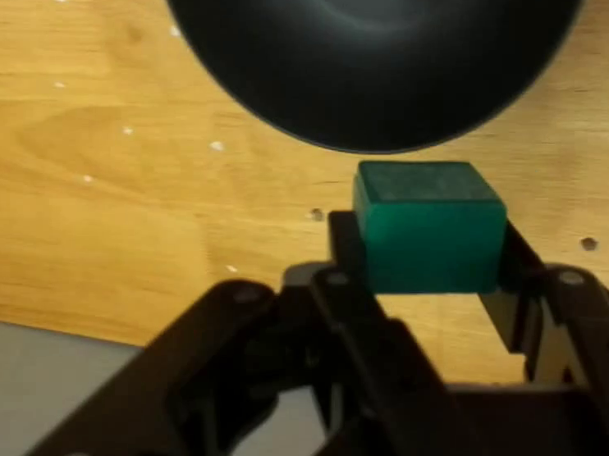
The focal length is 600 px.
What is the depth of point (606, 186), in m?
0.318
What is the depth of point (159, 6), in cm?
33.6
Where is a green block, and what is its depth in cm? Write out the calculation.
Location: (431, 247)
Edges: (359, 227), (505, 227)
Apparent span = 505 - 359 = 146 px
Physical span ≈ 3.5 cm
Depth = focal length × physical span / apparent span = 600 × 3.5 / 146 = 14.4 cm
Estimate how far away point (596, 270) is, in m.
0.348
